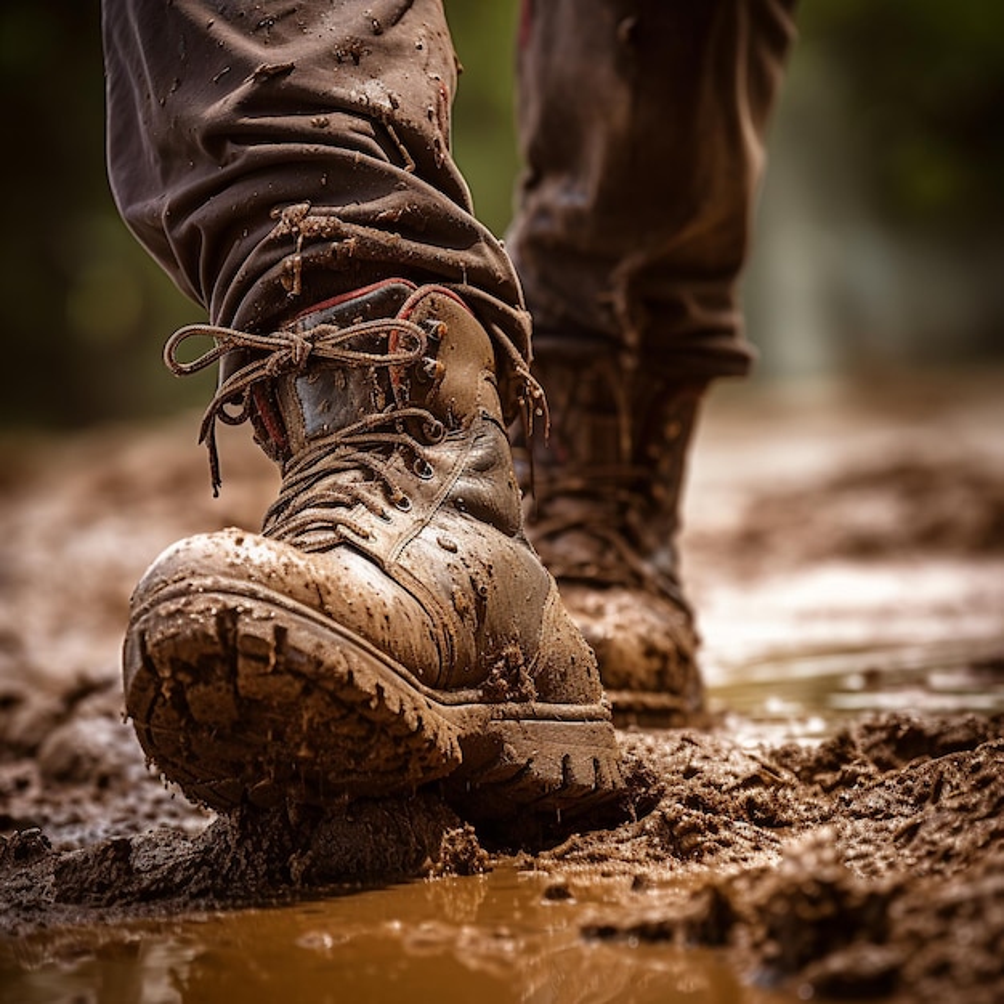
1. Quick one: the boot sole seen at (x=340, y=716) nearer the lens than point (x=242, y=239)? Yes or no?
Yes
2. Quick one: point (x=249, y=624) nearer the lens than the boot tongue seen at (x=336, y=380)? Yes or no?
Yes
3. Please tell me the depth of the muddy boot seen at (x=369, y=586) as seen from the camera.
Looks like 32.4 inches.
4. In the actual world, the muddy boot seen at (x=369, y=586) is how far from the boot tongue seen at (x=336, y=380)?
Around 4.5 inches, point to point.
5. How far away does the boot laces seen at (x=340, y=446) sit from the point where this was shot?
Roughly 35.2 inches from the viewpoint.
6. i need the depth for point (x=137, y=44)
Approximately 36.8 inches.
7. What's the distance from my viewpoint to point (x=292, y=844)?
Close to 33.2 inches.
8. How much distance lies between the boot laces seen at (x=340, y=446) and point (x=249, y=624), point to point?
Roughly 5.5 inches.
